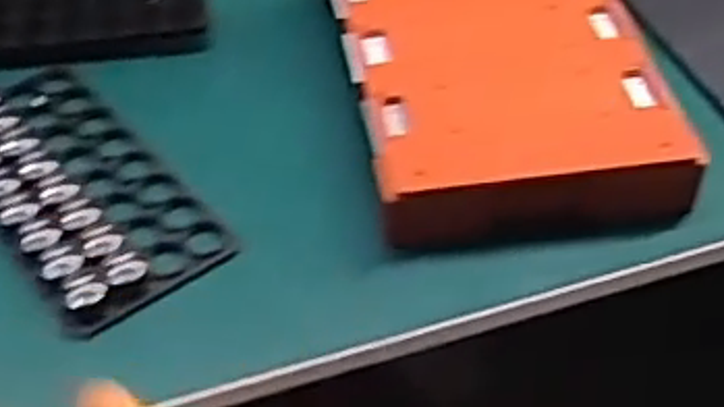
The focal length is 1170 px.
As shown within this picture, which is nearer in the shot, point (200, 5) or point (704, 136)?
point (704, 136)

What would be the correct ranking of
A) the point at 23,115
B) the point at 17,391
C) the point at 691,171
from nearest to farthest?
1. the point at 17,391
2. the point at 691,171
3. the point at 23,115

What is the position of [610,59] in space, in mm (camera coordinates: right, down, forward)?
(135, -79, 646)

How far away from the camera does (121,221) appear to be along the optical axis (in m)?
0.621

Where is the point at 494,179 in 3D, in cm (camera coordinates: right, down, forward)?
(6.6, -1.2, 59.0)

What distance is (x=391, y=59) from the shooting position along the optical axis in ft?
2.120

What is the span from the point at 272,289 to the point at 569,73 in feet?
0.660

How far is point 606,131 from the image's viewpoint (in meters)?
0.612

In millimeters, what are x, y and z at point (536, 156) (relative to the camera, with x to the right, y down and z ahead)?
(88, -24, 597)

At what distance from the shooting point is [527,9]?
0.673 m

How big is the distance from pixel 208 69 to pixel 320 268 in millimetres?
181

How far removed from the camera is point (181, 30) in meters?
0.712

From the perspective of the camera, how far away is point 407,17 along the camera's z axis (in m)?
0.667

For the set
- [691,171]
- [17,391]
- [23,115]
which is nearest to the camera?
[17,391]

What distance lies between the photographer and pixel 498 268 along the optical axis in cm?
60.9

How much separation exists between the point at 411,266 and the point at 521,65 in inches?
5.19

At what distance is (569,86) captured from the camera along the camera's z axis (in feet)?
2.088

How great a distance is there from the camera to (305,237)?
621 millimetres

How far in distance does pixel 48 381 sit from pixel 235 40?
0.859 ft

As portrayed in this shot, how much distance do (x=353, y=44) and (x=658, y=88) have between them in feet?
0.555

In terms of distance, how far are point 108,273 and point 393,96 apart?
0.179 metres

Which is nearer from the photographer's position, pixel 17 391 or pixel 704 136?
pixel 17 391

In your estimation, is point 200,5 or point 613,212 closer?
point 613,212
